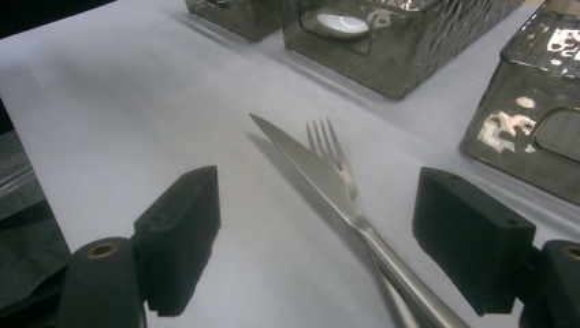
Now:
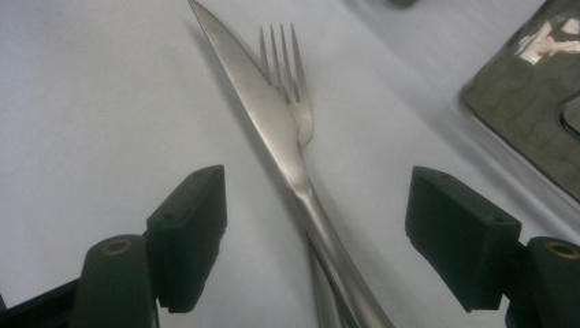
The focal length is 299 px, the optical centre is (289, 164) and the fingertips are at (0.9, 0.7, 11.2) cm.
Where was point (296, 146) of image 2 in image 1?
[348, 197]
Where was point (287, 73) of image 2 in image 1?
[329, 150]
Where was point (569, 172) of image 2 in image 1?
[567, 185]
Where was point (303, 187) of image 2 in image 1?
[362, 225]
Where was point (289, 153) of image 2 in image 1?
[344, 201]
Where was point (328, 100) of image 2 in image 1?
[362, 166]
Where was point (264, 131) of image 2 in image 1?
[322, 189]
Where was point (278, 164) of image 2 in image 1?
[338, 211]
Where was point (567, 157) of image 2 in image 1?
[560, 175]
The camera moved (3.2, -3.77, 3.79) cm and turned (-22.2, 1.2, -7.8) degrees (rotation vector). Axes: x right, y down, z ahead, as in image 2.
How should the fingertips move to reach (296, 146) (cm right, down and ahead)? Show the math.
Same point in image 1: (348, 197)
Lens distortion: small
Corrected for the turn = (348, 197) rotated by (22.2, -1.2, 7.8) degrees = (346, 87)
Parallax in y = 87 − 146 = -59 px
Pixels from centre = 87 − 164 = -77 px
Depth = (focal length × move down − pixels from centre × move ahead) ÷ parallax = (299 × (-3.77) − (-77) × 3.79) ÷ (-59) = (-1127.23 − (-291.83)) ÷ (-59) = -835.4 ÷ (-59) = 14.2 cm
Right of the camera = (x − centre x) × depth ÷ focal length = (296 − 289) × 14.2 ÷ 299 = 0.3 cm
Down from the camera = (y − centre y) × depth ÷ focal length = (146 − 164) × 14.2 ÷ 299 = -0.9 cm
Offset = (right, down, depth) − fingertips = (0.3, -0.9, 14.2) − (0.9, 0.7, 11.2) = (-0.6, -1.6, 3.0) cm
Would closing now pinch that exact spot? no
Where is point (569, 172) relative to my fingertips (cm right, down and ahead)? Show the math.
Same point in image 1: (567, 185)
Lens distortion: small
Corrected for the turn = (567, 185) rotated by (22.2, -1.2, 7.8) degrees = (565, 106)
Parallax in y = 106 − 172 = -66 px
Pixels from centre = 106 − 164 = -58 px
Depth = (focal length × move down − pixels from centre × move ahead) ÷ parallax = (299 × (-3.77) − (-58) × 3.79) ÷ (-66) = (-1127.23 − (-219.82)) ÷ (-66) = -907.41 ÷ (-66) = 13.7 cm
Right of the camera ≈ 13.0 cm
Down from the camera ≈ 0.4 cm
Offset = (right, down, depth) − fingertips = (13.0, 0.4, 13.7) − (0.9, 0.7, 11.2) = (12.1, -0.3, 2.5) cm
Would closing now pinch that exact spot? no
